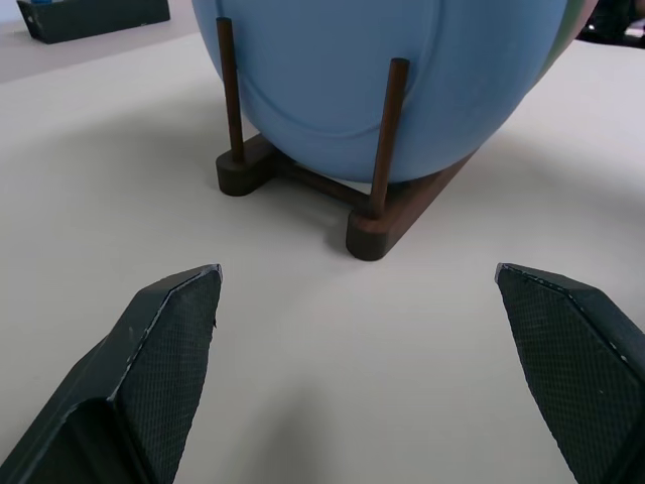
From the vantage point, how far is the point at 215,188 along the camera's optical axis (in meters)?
0.25

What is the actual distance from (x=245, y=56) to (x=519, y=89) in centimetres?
12.9

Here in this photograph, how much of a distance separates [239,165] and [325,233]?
66mm

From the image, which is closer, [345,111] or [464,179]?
[345,111]

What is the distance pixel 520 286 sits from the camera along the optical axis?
90mm

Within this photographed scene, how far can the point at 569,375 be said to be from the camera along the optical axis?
72mm

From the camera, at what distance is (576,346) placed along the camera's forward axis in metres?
0.07

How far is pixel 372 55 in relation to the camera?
16.3 centimetres

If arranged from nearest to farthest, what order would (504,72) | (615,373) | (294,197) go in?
(615,373), (504,72), (294,197)

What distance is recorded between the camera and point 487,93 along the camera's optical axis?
159mm

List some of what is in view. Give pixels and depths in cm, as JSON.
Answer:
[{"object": "rack", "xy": [388, 216], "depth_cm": 20.3}, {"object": "blue plate", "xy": [383, 71], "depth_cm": 16.4}]

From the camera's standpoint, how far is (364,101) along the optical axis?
177mm

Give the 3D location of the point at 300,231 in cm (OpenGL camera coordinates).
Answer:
(-1.2, 0.6, -22.2)

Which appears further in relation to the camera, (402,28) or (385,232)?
(385,232)

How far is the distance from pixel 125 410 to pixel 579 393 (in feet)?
0.24

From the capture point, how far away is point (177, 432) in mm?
73

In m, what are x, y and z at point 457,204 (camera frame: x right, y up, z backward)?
(0.085, 0.024, -0.250)

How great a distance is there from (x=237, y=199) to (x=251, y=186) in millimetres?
12
